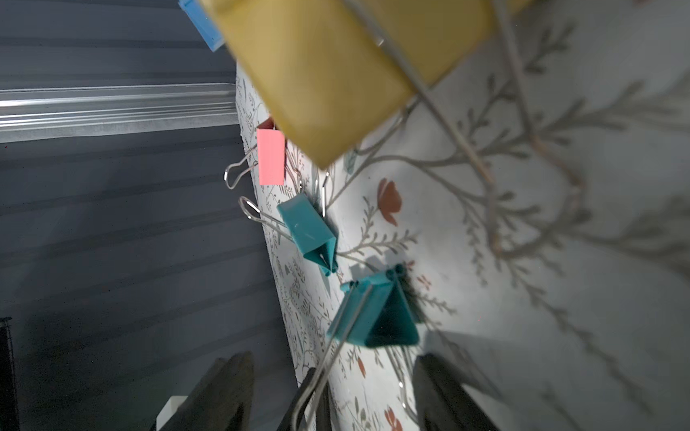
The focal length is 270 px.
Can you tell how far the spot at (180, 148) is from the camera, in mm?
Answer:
About 415 millimetres.
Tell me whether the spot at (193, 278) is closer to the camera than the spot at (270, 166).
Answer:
No
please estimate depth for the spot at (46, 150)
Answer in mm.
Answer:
351 millimetres or so.
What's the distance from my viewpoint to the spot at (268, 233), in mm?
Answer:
370 millimetres.
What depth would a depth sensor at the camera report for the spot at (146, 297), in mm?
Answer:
Its depth is about 363 millimetres.
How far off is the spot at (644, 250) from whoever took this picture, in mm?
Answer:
It's about 40 millimetres away.
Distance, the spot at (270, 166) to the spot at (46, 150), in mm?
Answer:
Straight line: 382 millimetres.
